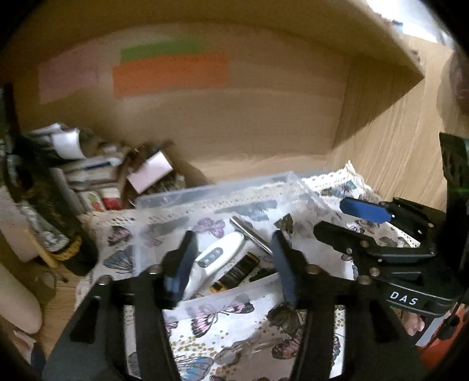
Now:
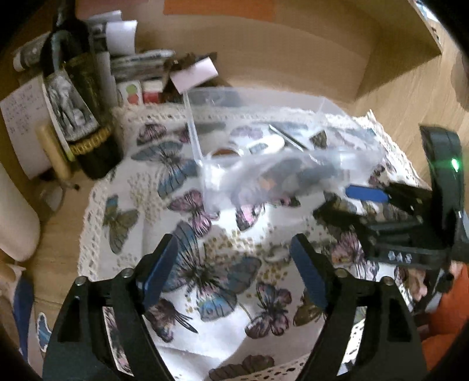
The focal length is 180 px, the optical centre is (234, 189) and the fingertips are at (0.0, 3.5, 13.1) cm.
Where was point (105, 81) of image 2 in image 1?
[65, 193]
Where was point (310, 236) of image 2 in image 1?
[261, 338]
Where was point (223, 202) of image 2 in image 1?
[180, 314]
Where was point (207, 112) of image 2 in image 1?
[166, 212]
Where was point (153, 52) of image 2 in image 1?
[103, 159]
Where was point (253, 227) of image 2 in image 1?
[206, 334]
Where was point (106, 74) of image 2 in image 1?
[64, 187]
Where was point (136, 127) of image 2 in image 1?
[105, 229]
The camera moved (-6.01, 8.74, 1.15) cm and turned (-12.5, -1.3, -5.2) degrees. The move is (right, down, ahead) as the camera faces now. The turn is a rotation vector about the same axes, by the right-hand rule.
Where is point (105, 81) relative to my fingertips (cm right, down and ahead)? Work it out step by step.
Same point in image 1: (65, 193)
Lens distortion: too large to triangulate
Depth ≈ 15.3 cm
Right of the camera ≈ -16.4 cm
Down from the camera ≈ -13.6 cm
Offset = (right, down, depth) - fingertips = (-16.4, -13.6, 15.3) - (0.0, 3.5, 13.1) = (-16.4, -17.1, 2.2) cm
If I closed now, would that point be between the fingertips? no
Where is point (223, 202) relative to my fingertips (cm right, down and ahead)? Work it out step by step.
Same point in image 1: (180, 314)
Lens distortion: too large to triangulate
Depth ≈ 17.2 cm
Right of the camera = (x - centre x) × depth / focal length = (223 - 234) × 17.2 / 180 = -1.1 cm
Down from the camera = (y - centre y) × depth / focal length = (202 - 189) × 17.2 / 180 = 1.2 cm
Offset = (right, down, depth) - fingertips = (-1.1, 1.2, 17.2) - (0.0, 3.5, 13.1) = (-1.1, -2.3, 4.1) cm
If I closed now, would that point be between the fingertips? no
